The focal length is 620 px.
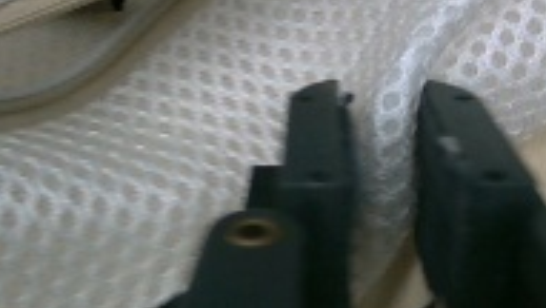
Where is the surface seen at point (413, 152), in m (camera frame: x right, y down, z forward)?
(0.022, 0.000, 0.095)

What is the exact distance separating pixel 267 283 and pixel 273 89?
55mm

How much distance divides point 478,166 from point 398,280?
27 mm

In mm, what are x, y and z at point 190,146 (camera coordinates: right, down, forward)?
(-14, -1, 111)

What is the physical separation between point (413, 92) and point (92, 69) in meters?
0.059

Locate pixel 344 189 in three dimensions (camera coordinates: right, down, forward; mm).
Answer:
(9, 4, 76)

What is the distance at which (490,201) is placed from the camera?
7.2 cm

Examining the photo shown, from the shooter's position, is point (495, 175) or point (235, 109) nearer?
point (495, 175)

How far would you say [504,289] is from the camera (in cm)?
7.5

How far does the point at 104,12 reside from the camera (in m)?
0.119

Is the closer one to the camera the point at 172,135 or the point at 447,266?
the point at 447,266

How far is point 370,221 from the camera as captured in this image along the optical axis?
9.5cm

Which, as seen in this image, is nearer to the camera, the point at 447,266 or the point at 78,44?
the point at 447,266

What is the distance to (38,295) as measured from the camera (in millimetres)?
100

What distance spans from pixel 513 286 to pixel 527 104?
1.47 inches

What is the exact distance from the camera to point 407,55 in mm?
100

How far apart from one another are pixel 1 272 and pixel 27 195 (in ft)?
0.040

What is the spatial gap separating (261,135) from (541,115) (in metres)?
0.048

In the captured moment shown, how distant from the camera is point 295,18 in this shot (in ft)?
0.390

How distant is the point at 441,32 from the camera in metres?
0.100

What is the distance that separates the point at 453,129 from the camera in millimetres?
84
